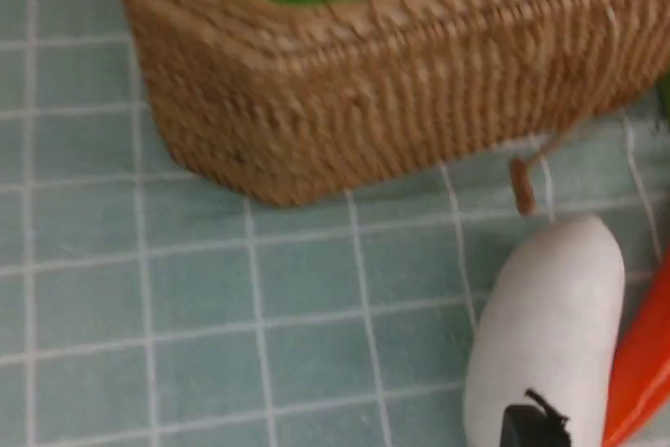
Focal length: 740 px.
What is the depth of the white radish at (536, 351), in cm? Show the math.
True size: about 5.2 cm
Endpoints: (474, 342), (611, 363)
Size in pixels = sqrt((611 - 474)^2 + (363 - 342)^2) = 139 px
Depth = focal length * true size / size in pixels = 740 * 5.2 / 139 = 27.7 cm
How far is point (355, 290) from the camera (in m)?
0.330
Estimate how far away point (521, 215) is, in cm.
34.7
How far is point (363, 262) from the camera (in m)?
0.334
